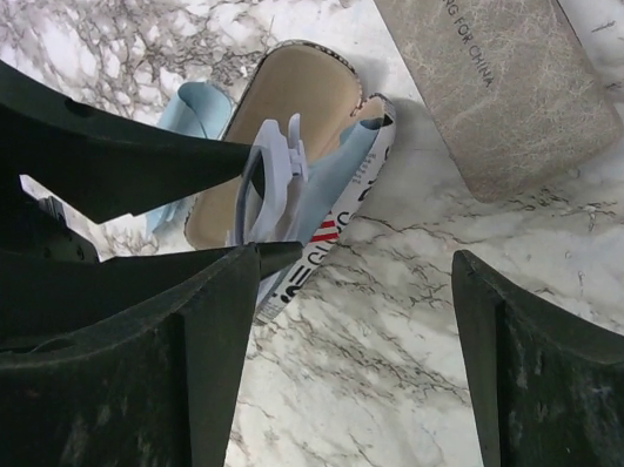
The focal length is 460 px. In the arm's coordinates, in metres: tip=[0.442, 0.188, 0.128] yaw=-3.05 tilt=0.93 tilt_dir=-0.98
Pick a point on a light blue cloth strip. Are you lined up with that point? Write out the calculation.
Light blue cloth strip: at (199, 110)
Where the gripper would land if lowered straight down: (477, 219)
Error right in the image: about -0.215 m
Error up in the image: about 0.071 m
Image right, in the arm's axes = (cos(yaw), sin(yaw)) = (cos(-3.05), sin(-3.05)) = (-0.996, -0.091)
Image up, in the arm's axes = (-sin(yaw), cos(yaw)) = (0.091, -0.996)
Move = error right * image right + error up * image up = -0.215 * (-0.996, -0.091) + 0.071 * (0.091, -0.996) = (0.221, -0.051) m
Goal = tip + move = (0.442, 0.188) + (0.221, -0.051) = (0.663, 0.137) m
Length of the move = sqrt(0.221^2 + (-0.051)^2) = 0.227 m
Lined up (within 0.02 m)? 0.227 >= 0.02, so no
